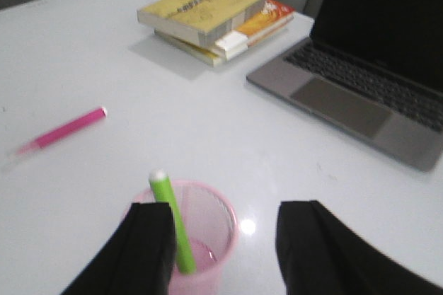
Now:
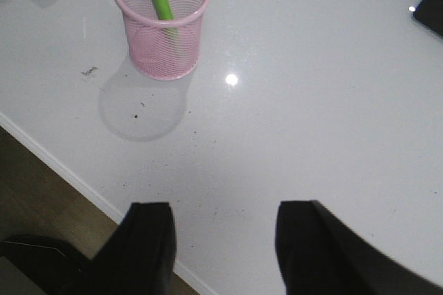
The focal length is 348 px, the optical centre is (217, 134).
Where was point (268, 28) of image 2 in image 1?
hidden
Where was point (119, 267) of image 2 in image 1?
on the gripper
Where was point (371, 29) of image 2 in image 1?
[434, 249]
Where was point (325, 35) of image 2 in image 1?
hidden
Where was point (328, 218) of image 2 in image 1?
on the gripper
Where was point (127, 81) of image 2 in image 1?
out of view
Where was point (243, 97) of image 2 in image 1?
out of view
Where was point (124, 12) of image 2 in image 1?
hidden
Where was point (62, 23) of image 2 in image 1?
[67, 248]
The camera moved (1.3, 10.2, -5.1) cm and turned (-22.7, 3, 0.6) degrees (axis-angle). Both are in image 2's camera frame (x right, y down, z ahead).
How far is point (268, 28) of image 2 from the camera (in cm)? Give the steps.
Same point in image 1: hidden, so can't triangulate
Depth ≈ 44.7 cm
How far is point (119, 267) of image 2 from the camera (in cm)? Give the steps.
Same point in image 1: it moves with the camera, so can't triangulate
Depth ≈ 8.3 cm
